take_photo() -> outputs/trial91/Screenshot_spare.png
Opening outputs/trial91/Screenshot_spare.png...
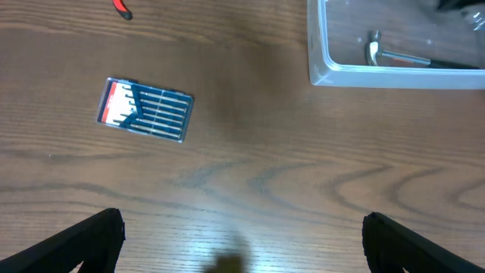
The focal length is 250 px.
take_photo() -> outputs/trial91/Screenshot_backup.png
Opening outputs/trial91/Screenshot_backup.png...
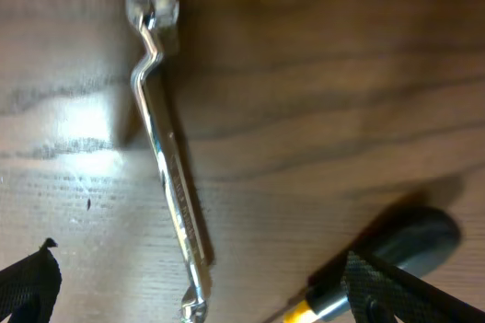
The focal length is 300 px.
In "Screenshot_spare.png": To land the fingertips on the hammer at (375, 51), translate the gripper 21 cm to the right, 2 cm up and 34 cm forward.
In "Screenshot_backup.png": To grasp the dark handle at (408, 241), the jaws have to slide right.
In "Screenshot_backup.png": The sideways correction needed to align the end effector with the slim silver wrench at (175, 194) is 1 cm to the left.
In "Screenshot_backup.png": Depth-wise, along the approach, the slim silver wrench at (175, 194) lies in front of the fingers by 3 cm.
